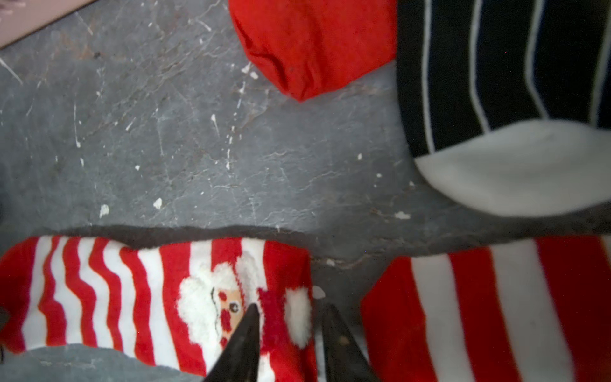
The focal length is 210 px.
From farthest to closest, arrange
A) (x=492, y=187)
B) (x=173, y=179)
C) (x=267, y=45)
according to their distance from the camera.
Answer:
1. (x=173, y=179)
2. (x=267, y=45)
3. (x=492, y=187)

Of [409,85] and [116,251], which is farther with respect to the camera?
[116,251]

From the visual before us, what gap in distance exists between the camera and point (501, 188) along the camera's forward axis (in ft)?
0.250

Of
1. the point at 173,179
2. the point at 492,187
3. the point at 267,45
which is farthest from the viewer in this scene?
the point at 173,179

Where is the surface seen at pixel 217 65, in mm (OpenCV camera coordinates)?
(-43, -66, 119)

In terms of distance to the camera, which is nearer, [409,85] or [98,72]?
[409,85]

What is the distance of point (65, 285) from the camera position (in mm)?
159

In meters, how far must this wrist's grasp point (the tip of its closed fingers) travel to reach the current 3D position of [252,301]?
0.027

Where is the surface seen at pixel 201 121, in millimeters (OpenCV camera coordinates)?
(-54, -38, 125)

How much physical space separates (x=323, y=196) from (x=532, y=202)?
7.5cm

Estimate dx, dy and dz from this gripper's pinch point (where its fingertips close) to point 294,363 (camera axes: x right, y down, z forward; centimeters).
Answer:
(-0.1, 2.6, 0.8)

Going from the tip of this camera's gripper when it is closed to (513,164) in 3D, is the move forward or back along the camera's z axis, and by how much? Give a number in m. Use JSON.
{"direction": "back", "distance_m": 0.021}

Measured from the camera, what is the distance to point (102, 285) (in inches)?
5.81

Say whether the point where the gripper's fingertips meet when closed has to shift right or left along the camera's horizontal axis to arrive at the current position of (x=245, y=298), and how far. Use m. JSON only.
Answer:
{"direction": "left", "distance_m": 0.026}

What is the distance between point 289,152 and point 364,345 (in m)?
0.081

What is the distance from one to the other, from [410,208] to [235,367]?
0.285 feet

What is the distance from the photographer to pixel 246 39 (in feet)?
0.343

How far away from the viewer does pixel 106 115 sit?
0.147 metres

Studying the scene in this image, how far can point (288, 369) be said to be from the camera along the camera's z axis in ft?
0.344

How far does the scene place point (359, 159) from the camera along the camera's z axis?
10.1 cm

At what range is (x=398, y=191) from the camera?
0.317 ft

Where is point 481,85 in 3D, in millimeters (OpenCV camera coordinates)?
(67, -35, 76)

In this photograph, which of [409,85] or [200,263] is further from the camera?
[200,263]

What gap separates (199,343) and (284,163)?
0.108 metres

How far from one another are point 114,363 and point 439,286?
0.228 m

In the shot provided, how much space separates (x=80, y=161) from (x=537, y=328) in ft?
0.890

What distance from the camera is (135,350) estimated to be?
141 millimetres
